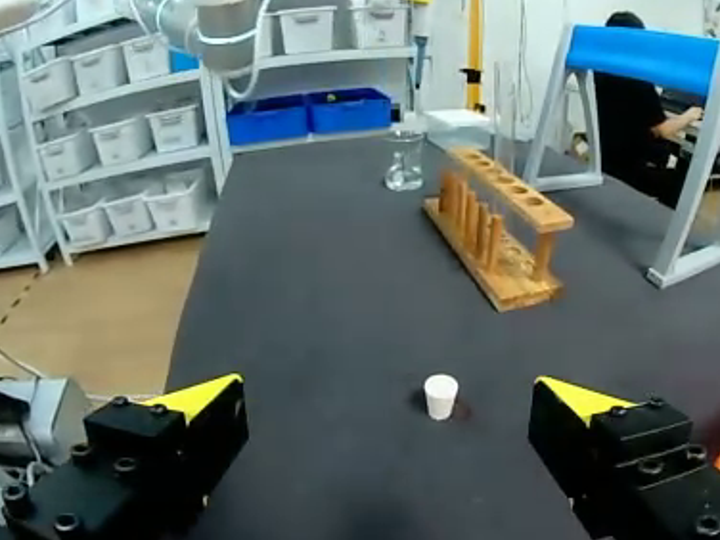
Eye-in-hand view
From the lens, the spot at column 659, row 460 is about 5.7 centimetres away.
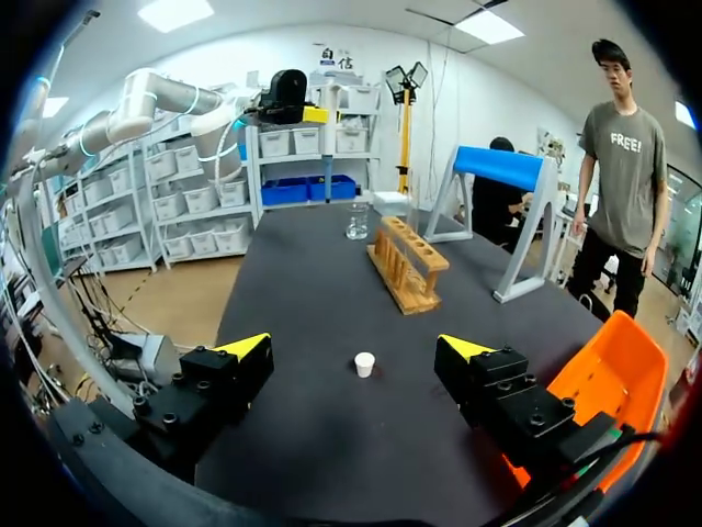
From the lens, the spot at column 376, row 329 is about 32.4 centimetres away.
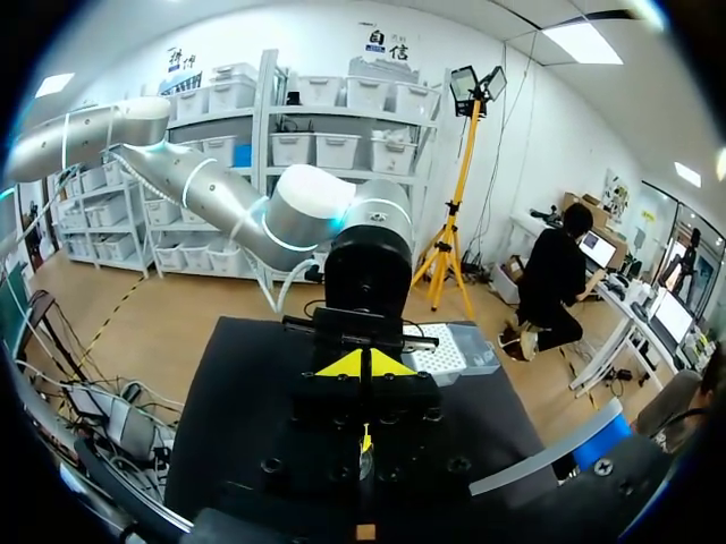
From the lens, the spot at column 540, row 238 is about 127.2 centimetres away.
